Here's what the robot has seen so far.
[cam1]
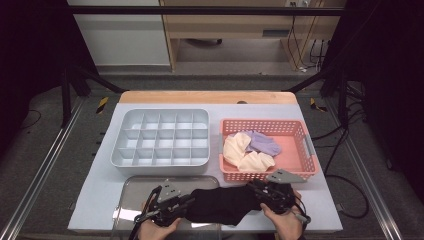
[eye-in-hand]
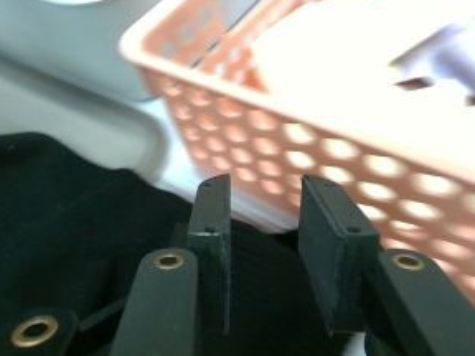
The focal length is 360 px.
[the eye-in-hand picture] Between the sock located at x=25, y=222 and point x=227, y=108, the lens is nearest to point x=227, y=108.
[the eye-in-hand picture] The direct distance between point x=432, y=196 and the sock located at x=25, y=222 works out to 19.5 cm.
